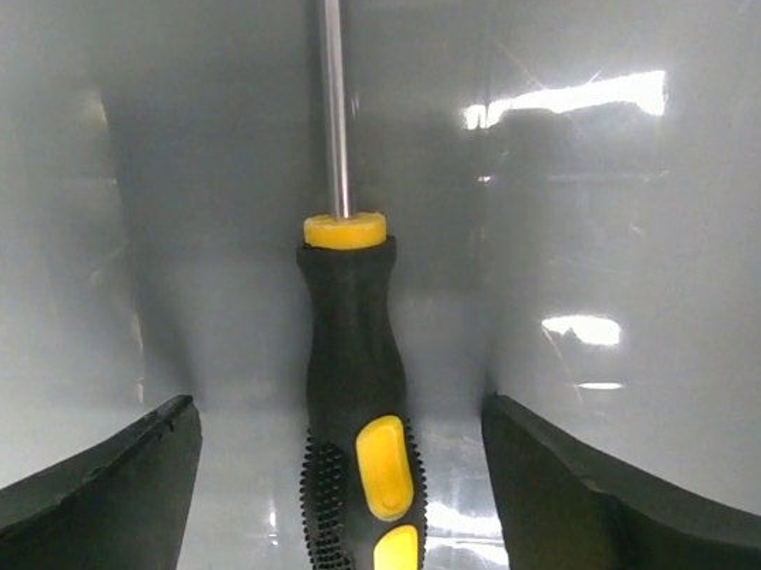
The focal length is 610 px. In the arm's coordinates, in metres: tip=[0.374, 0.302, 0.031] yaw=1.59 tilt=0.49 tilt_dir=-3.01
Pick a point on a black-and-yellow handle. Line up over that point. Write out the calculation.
Black-and-yellow handle: pixel (362, 467)
Spot straight below the gripper: (344, 405)
Offset right in the picture ≈ 0.005 m
Offset up in the picture ≈ -0.006 m
Picture right, in the arm's axes = (cos(yaw), sin(yaw)) = (cos(1.59), sin(1.59)) = (-0.019, 1.000)
Picture up, in the arm's axes = (-sin(yaw), cos(yaw)) = (-1.000, -0.019)
Move = offset right × picture right + offset up × picture up = 0.005 × (-0.019, 1.000) + (-0.006) × (-1.000, -0.019) = (0.006, 0.005) m
Target = tip + move = (0.374, 0.302) + (0.006, 0.005) = (0.380, 0.307) m
Distance to move = √(0.006² + 0.005²) = 0.008 m
Already lined up (within 0.02 m)? 0.008 < 0.02, so yes
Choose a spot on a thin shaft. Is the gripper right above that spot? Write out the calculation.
Thin shaft: pixel (333, 24)
Spot straight below the gripper: (344, 405)
Offset right in the picture ≈ -0.002 m
Offset up in the picture ≈ 0.083 m
Picture right, in the arm's axes = (cos(yaw), sin(yaw)) = (cos(1.59), sin(1.59)) = (-0.019, 1.000)
Picture up, in the arm's axes = (-sin(yaw), cos(yaw)) = (-1.000, -0.019)
Move = offset right × picture right + offset up × picture up = -0.002 × (-0.019, 1.000) + 0.083 × (-1.000, -0.019) = (-0.083, -0.004) m
Target = tip + move = (0.374, 0.302) + (-0.083, -0.004) = (0.291, 0.298) m
Distance to move = √((-0.083)² + (-0.004)²) = 0.083 m
Lined up (within 0.02 m)? 0.083 ≥ 0.02, so no
